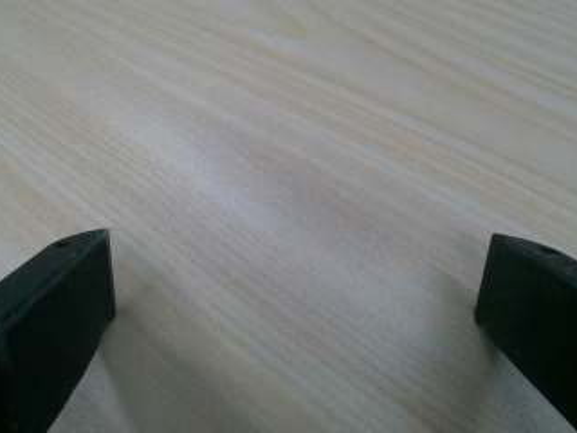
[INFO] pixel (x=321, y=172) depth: 4.7 in.
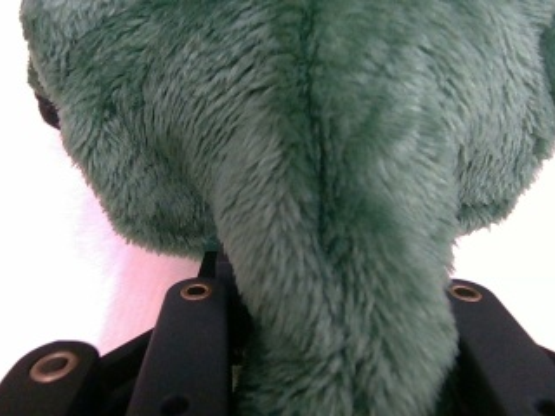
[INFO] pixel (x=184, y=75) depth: 2.9 in.
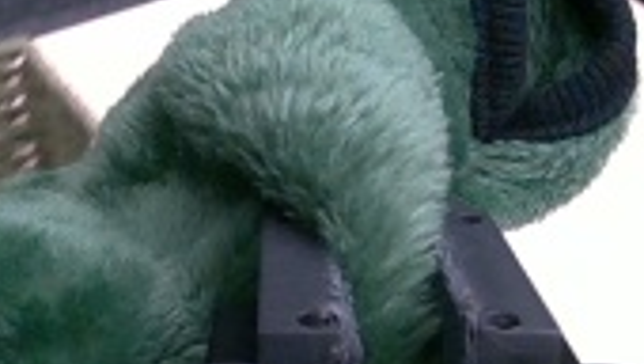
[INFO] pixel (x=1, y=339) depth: 3.6 in.
